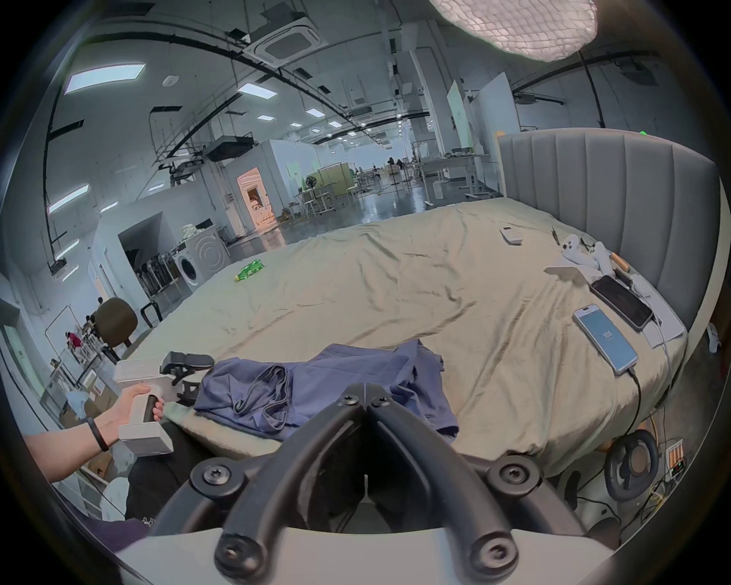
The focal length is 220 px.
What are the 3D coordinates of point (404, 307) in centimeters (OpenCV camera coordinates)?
(8.2, 3.0, 44.9)

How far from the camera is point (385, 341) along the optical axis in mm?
381

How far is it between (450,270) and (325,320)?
0.327 meters

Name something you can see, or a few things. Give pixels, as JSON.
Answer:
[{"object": "headboard", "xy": [616, 189]}]

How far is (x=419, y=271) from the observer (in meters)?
0.554

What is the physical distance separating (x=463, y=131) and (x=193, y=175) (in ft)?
27.135

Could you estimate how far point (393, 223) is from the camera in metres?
1.025

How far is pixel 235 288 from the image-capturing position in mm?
886

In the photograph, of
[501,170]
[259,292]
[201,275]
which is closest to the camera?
[259,292]

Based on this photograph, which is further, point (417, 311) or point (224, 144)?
point (224, 144)

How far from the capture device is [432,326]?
378mm

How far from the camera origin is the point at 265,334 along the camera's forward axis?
19.50 inches

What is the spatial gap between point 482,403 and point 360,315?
300mm

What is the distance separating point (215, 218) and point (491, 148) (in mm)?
8253

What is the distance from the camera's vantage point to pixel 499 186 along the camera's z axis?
2.806 m

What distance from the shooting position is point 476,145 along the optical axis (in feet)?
9.074

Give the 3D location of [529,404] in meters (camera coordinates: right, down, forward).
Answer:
(0.211, 0.143, 0.201)

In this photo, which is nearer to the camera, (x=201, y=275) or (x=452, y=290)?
(x=452, y=290)
